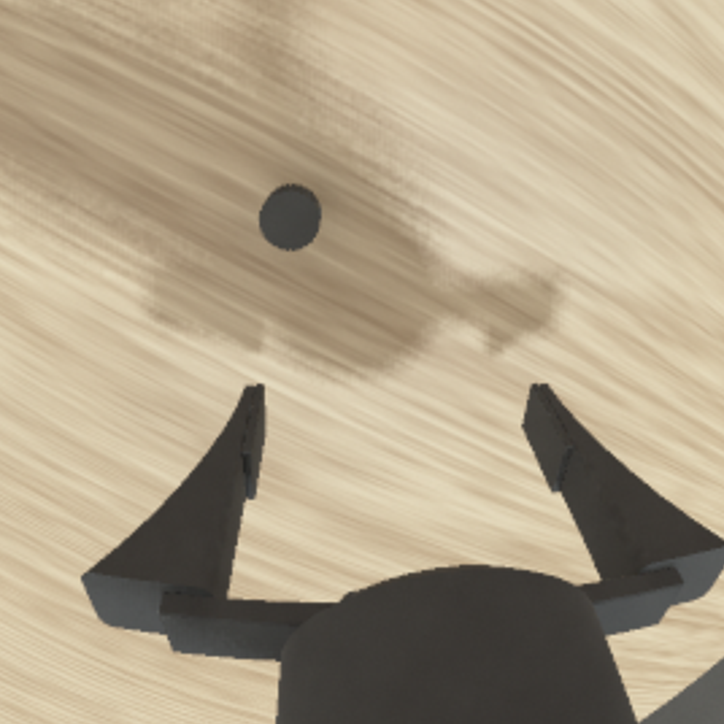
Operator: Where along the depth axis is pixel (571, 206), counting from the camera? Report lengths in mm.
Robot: 189 millimeters
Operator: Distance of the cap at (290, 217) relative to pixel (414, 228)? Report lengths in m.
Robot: 0.044 meters
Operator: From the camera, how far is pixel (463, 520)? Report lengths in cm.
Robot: 25.4 centimeters
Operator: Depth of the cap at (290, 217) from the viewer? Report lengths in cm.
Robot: 17.3 centimeters
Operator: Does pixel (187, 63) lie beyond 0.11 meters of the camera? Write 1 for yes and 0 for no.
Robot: 1
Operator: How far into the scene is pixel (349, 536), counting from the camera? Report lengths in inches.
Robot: 10.1 inches
